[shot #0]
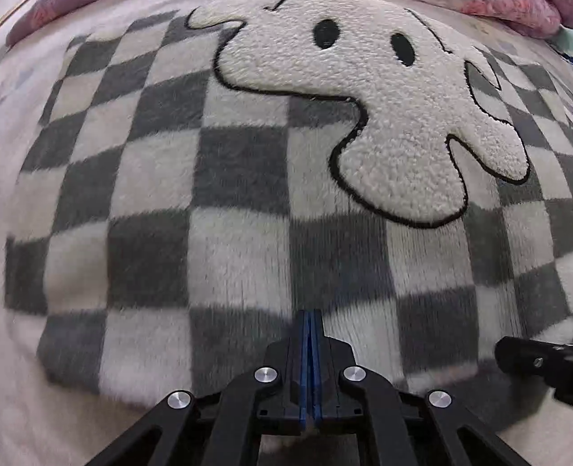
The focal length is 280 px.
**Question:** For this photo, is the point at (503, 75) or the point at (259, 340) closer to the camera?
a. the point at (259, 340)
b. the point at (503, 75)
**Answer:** a

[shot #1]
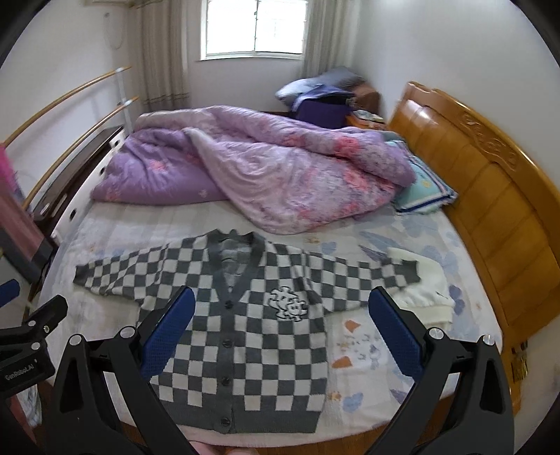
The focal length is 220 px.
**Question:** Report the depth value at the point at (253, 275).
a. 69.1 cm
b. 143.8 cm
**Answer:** a

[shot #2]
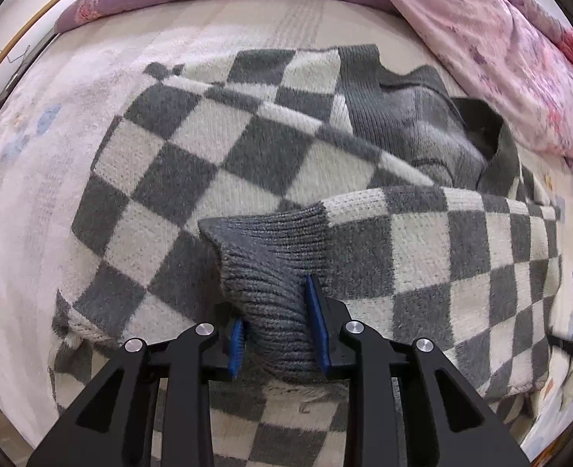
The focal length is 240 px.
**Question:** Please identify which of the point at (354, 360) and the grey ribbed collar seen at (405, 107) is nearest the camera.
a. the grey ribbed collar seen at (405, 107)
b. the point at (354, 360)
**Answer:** b

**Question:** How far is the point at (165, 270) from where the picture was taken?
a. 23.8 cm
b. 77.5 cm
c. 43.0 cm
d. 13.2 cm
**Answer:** d

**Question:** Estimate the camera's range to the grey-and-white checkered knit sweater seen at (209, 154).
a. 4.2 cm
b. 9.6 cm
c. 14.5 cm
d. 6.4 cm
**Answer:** c

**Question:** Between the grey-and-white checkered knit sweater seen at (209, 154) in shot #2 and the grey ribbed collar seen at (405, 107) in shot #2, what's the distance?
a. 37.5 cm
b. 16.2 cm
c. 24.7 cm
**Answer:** b

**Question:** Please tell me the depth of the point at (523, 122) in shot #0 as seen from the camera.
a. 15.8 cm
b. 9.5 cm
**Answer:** a

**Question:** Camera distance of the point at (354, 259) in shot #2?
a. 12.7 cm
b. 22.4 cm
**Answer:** a

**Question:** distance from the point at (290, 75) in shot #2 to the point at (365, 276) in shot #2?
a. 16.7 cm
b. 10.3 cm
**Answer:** a

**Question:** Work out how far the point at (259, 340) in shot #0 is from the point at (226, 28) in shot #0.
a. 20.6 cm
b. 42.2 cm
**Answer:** a

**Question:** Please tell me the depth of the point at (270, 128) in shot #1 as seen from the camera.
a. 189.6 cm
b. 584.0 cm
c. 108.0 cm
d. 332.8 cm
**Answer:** c

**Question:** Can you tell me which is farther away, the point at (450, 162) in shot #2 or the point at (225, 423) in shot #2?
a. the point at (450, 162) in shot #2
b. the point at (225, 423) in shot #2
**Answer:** a

